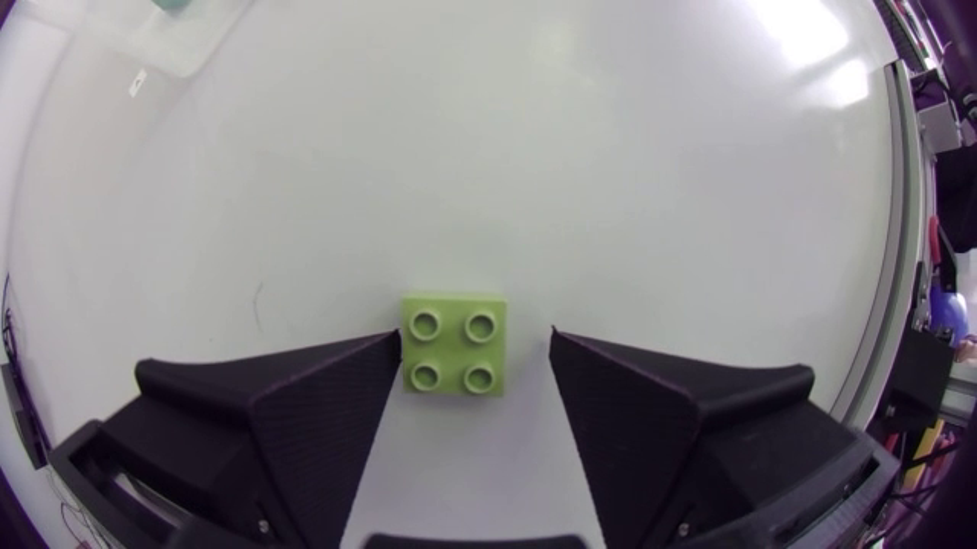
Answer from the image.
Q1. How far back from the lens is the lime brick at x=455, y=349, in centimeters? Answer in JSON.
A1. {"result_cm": 10.3}

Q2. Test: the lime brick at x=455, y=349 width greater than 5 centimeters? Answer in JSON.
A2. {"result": false}

